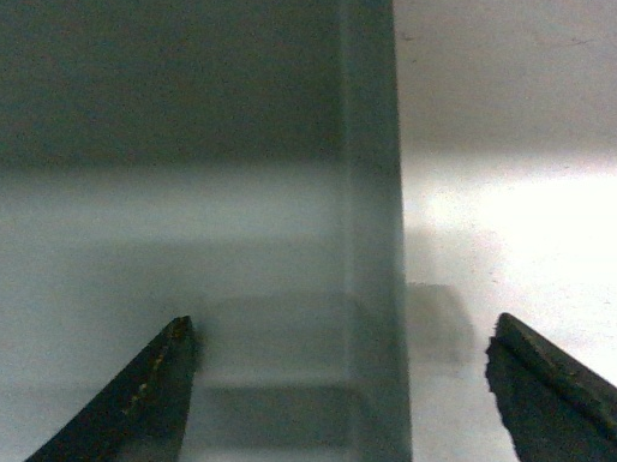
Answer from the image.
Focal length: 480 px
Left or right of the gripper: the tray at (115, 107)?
left

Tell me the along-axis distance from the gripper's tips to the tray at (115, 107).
approximately 0.034 m

